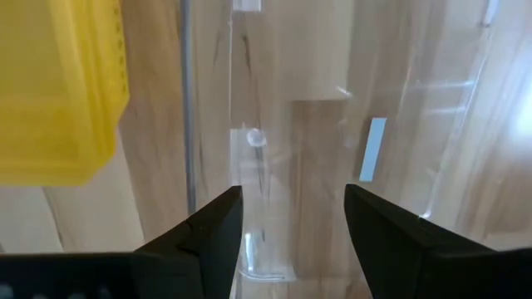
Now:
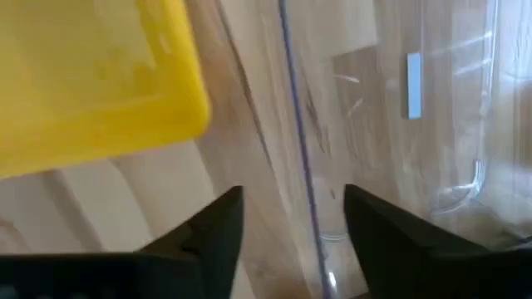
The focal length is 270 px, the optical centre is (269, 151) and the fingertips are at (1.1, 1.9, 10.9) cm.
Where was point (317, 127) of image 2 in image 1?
[261, 169]
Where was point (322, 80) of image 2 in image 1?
[276, 122]
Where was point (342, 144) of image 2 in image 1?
[284, 192]
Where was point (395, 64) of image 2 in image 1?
[357, 124]
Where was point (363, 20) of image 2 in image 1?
[335, 73]
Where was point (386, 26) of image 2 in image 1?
[357, 84]
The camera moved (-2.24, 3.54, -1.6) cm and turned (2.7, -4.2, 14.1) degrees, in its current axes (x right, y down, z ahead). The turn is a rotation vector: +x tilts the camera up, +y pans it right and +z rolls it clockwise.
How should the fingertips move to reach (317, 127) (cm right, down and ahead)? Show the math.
In image 1: (261, 169)
Lens distortion: small
Corrected for the turn = (261, 169) rotated by (-2.7, 4.2, -14.1) degrees = (287, 181)
Parallax in y = 181 - 127 = 54 px
Pixels from centre = 181 - 151 = 30 px
Depth = (focal length * move down - pixels from centre * move ahead) / parallax = (270 * 3.54 - 30 * (-1.6)) / 54 = (955.8 - (-48)) / 54 = 1003.8 / 54 = 18.6 cm
Right of the camera = (x - centre x) * depth / focal length = (317 - 269) * 18.6 / 270 = 3.3 cm
Down from the camera = (y - centre y) * depth / focal length = (127 - 151) * 18.6 / 270 = -1.7 cm
From the fingertips = (right, down, depth) - fingertips = (3.3, -1.7, 18.6) - (1.1, 1.9, 10.9) = (2.2, -3.6, 7.7) cm
Between the fingers? no
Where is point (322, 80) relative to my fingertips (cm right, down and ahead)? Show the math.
In image 1: (276, 122)
Lens distortion: small
Corrected for the turn = (276, 122) rotated by (-2.7, 4.2, -14.1) degrees = (290, 131)
Parallax in y = 131 - 80 = 51 px
Pixels from centre = 131 - 151 = -20 px
Depth = (focal length * move down - pixels from centre * move ahead) / parallax = (270 * 3.54 - (-20) * (-1.6)) / 51 = (955.8 - 32) / 51 = 923.8 / 51 = 18.1 cm
Right of the camera = (x - centre x) * depth / focal length = (322 - 269) * 18.1 / 270 = 3.6 cm
Down from the camera = (y - centre y) * depth / focal length = (80 - 151) * 18.1 / 270 = -4.8 cm
From the fingertips = (right, down, depth) - fingertips = (3.6, -4.8, 18.1) - (1.1, 1.9, 10.9) = (2.5, -6.7, 7.2) cm
Between the fingers? no
